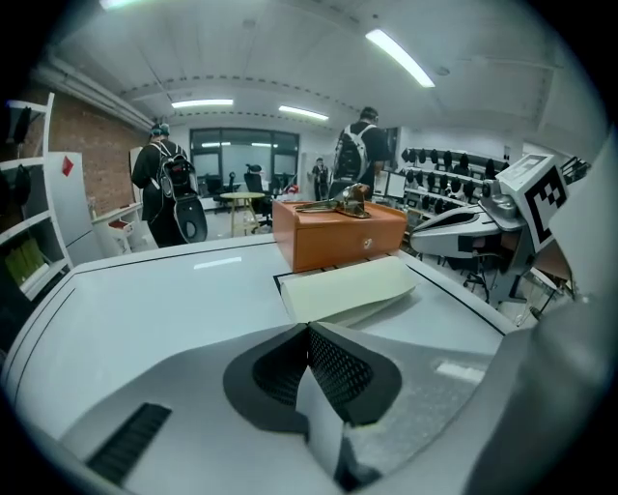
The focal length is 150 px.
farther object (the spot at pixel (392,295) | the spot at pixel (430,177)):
the spot at pixel (430,177)
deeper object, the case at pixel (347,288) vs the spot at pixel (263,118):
the spot at pixel (263,118)
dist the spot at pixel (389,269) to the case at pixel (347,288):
2.9in
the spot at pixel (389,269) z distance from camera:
6.8in
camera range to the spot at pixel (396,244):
11.0in
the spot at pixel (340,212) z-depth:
9.5in
